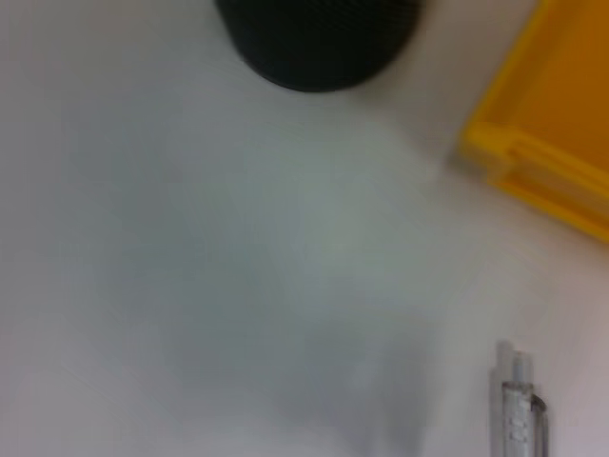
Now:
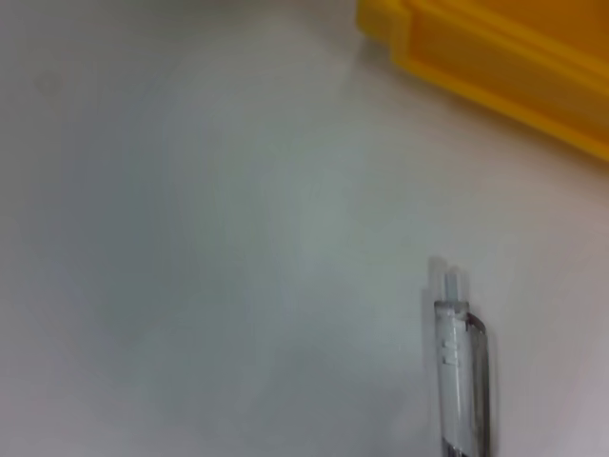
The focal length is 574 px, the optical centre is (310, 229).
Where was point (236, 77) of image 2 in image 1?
[335, 176]
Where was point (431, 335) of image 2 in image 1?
[498, 411]
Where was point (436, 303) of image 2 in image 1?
[504, 383]
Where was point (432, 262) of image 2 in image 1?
[501, 346]
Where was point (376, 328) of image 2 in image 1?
[450, 402]
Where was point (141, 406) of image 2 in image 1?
out of view
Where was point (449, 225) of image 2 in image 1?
[517, 314]
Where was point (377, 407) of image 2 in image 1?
out of view
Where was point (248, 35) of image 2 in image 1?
[347, 141]
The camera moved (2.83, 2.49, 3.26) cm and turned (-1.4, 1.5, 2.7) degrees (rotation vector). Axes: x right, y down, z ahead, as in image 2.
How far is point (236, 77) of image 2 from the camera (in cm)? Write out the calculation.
In image 1: (335, 176)
Lens distortion: small
Without the rotation = (335, 176) rotated by (1.4, -1.5, -2.7) degrees = (317, 161)
Parallax in y = 161 - 77 = 84 px
Pixels from centre = 161 - 229 = -68 px
Depth = (focal length * move down - pixels from centre * move ahead) / parallax = (574 * 2.49 - (-68) * 3.26) / 84 = (1429.26 - (-221.68)) / 84 = 1650.94 / 84 = 19.7 cm
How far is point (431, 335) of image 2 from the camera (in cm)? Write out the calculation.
In image 1: (498, 411)
Lens distortion: small
Without the rotation = (498, 411) rotated by (1.4, -1.5, -2.7) degrees = (488, 386)
Parallax in x = 488 - 431 = 57 px
Pixels from centre = 488 - 310 = 178 px
Depth = (focal length * move right - pixels from centre * move ahead) / parallax = (574 * 2.83 - 178 * 3.26) / 57 = (1624.42 - 580.28) / 57 = 1044.14 / 57 = 18.3 cm
